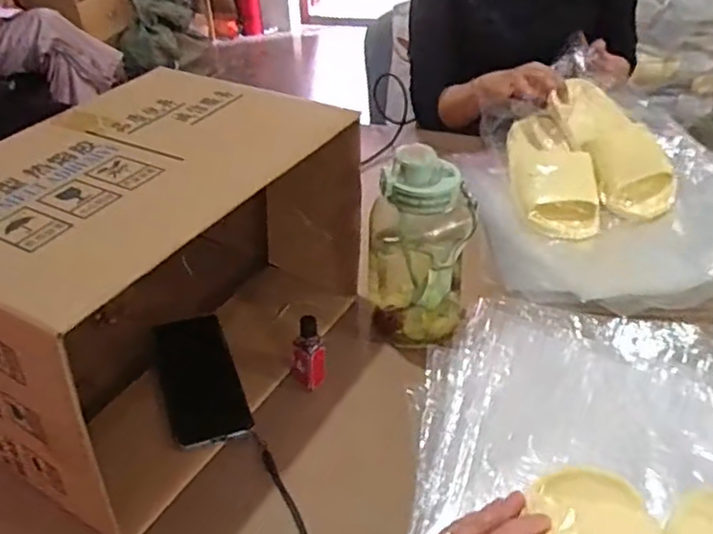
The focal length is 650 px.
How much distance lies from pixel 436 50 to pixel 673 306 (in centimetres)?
67.6

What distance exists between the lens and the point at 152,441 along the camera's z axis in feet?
2.178

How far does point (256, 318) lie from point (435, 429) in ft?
0.798

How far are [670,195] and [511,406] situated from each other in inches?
17.74

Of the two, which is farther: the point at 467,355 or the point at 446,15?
the point at 446,15

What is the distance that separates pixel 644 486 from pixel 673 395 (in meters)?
0.106

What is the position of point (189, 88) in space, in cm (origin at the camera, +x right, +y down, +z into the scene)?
(-18.4, -19.6, 70.4)

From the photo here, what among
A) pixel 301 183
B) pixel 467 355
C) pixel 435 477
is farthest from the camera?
pixel 301 183

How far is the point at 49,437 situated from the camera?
507 millimetres

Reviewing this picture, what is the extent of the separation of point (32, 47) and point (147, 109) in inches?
69.83

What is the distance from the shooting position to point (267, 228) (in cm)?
77.7

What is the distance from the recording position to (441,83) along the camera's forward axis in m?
1.257

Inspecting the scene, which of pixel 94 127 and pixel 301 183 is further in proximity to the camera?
pixel 301 183

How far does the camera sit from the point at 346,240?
29.46 inches

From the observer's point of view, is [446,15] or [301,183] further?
[446,15]

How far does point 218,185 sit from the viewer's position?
628 mm

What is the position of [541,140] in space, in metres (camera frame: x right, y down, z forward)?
(0.274, -0.189, 1.006)

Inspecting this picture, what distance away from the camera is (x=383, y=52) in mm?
1574

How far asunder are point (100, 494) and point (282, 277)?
0.328 m

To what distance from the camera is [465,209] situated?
0.690m

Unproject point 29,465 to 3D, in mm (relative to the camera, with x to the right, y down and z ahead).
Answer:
(-281, 171, 535)

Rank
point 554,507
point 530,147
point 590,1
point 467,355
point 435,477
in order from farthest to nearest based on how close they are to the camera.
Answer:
1. point 590,1
2. point 530,147
3. point 467,355
4. point 435,477
5. point 554,507

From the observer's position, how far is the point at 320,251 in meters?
0.751
